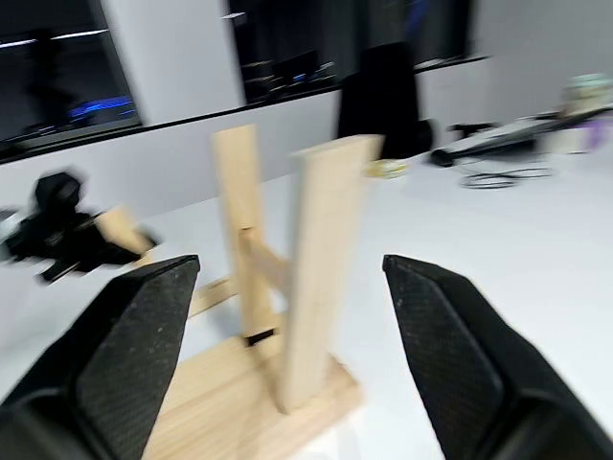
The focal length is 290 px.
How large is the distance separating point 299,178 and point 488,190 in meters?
0.620

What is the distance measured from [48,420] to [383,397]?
26.9 cm

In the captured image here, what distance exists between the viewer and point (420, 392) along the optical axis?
7.8 cm

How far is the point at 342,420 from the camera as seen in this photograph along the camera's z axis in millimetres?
252

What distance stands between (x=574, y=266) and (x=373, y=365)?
0.973 feet

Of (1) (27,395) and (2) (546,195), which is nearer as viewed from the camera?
(1) (27,395)

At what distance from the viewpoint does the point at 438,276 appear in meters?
0.074

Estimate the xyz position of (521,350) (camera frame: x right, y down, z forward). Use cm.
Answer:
(4.2, 1.9, 5.5)

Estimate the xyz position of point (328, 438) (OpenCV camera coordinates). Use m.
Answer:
(0.025, 0.158, 0.241)

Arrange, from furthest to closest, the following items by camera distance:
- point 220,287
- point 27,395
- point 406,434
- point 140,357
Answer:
point 220,287, point 406,434, point 140,357, point 27,395

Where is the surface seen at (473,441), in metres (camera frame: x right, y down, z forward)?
(0.035, 0.038, 0.057)

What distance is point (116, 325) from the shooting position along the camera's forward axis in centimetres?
6.1

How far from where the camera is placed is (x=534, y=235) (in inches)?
17.26

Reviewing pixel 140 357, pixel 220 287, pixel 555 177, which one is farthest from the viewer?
pixel 555 177

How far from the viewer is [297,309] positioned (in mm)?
176

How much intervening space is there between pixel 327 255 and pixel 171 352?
9.7 centimetres

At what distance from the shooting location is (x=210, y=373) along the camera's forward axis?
29.1 cm

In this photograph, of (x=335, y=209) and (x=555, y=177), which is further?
(x=555, y=177)

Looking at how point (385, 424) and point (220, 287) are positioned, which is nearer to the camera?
point (385, 424)

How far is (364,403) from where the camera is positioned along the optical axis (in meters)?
0.261

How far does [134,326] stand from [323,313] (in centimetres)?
13.5

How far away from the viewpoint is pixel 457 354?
6.2cm

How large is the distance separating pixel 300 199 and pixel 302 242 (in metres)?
0.023
